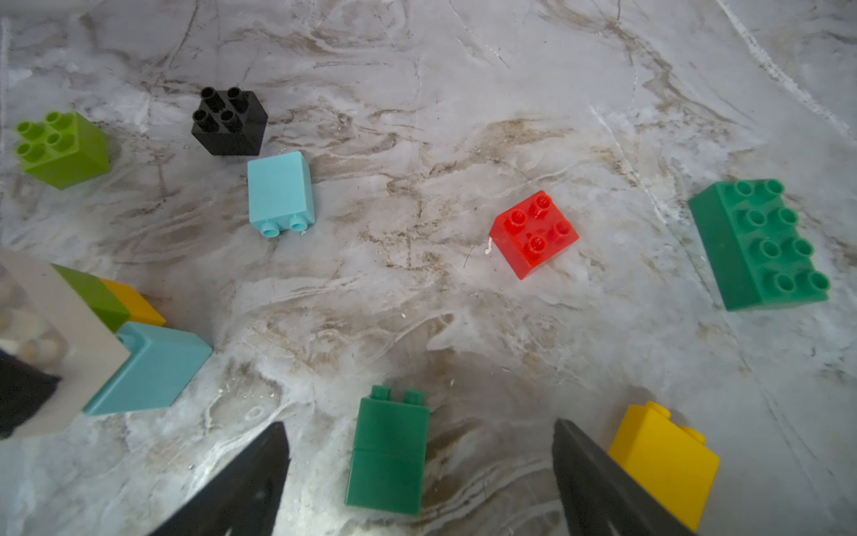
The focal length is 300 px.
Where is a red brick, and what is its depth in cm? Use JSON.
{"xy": [533, 234], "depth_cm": 15.6}
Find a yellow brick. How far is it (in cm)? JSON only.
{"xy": [663, 459], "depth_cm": 12.7}
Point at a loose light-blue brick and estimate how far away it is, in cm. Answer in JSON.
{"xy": [280, 192], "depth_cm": 16.9}
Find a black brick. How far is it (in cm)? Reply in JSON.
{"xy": [230, 122], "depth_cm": 17.6}
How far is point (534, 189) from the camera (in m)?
0.19
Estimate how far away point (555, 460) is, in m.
0.10
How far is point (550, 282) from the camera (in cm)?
16.7
